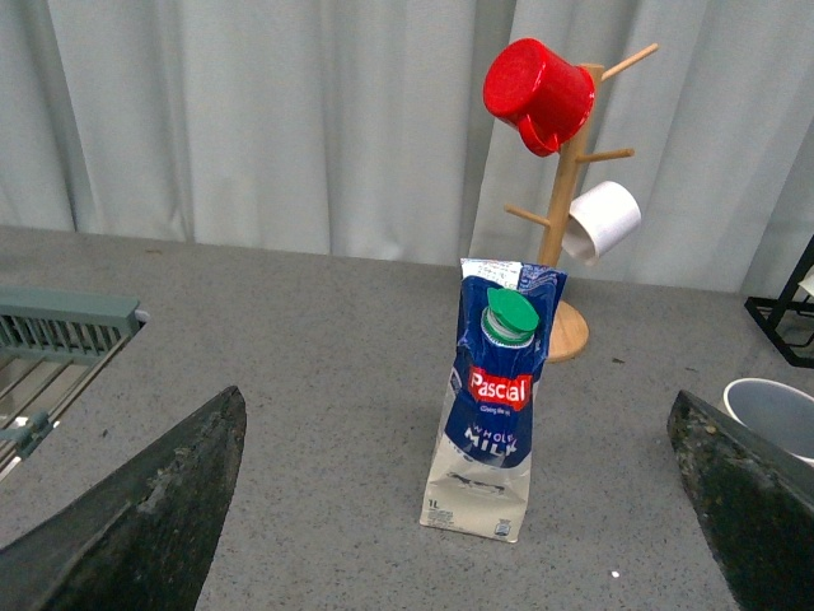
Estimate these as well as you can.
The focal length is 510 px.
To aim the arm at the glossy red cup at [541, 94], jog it 9.7 cm to the right and 1.7 cm up.
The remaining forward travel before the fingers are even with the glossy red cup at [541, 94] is 35.2 cm.
